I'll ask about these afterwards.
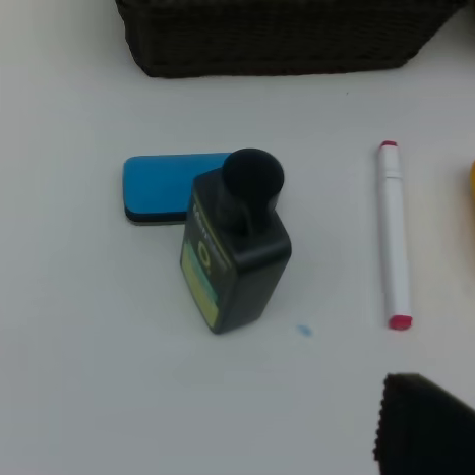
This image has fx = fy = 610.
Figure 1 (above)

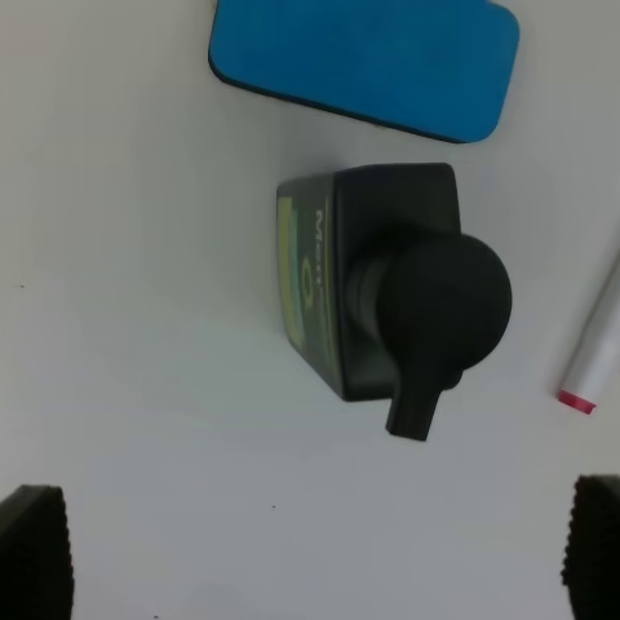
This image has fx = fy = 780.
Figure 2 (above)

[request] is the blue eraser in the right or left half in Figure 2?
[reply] Right.
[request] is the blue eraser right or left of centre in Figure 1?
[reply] Left.
